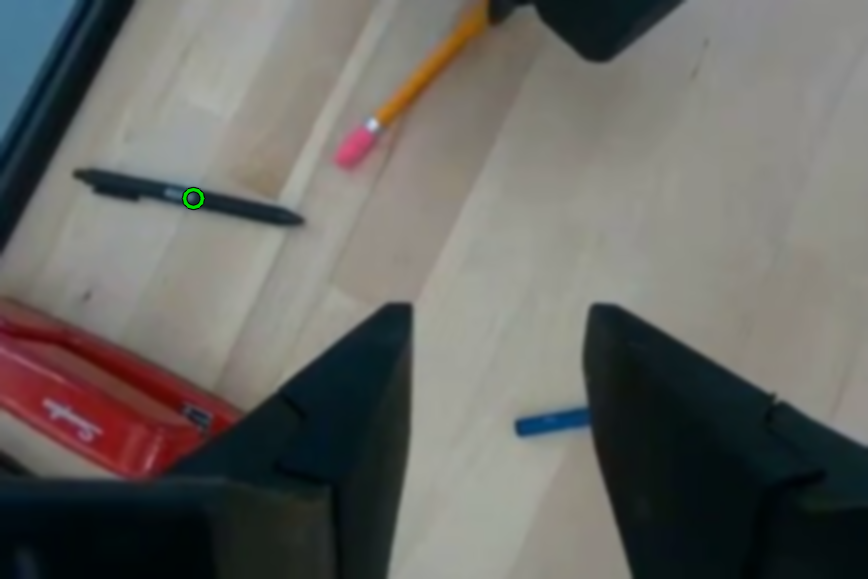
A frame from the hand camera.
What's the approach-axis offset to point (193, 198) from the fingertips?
about 28.4 centimetres

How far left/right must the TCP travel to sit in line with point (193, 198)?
left 14.4 centimetres

